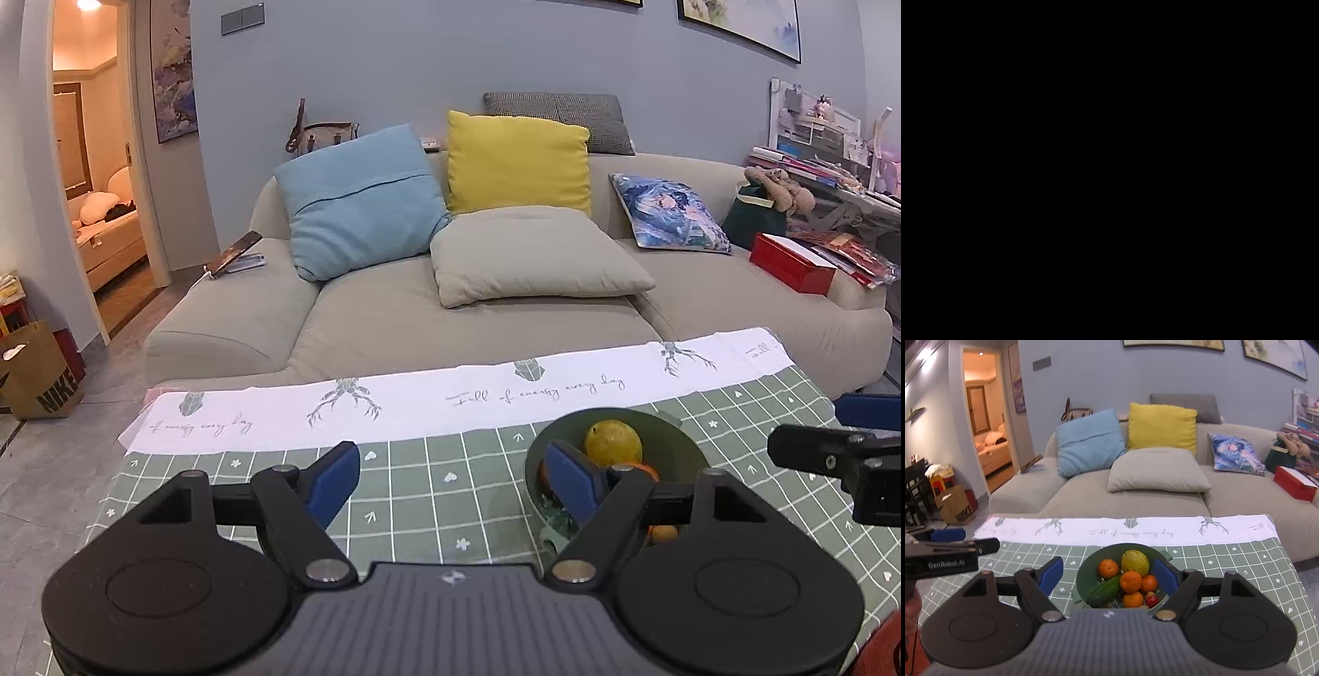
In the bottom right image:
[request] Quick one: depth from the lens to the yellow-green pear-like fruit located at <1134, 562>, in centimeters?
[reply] around 40.1 centimeters
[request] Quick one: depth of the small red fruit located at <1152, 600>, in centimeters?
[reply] around 35.5 centimeters
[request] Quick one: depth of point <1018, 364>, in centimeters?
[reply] around 192.9 centimeters
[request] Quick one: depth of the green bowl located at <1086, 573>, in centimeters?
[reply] around 41.4 centimeters
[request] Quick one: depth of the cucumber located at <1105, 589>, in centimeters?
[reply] around 35.4 centimeters
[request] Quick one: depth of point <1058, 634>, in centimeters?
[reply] around 4.4 centimeters
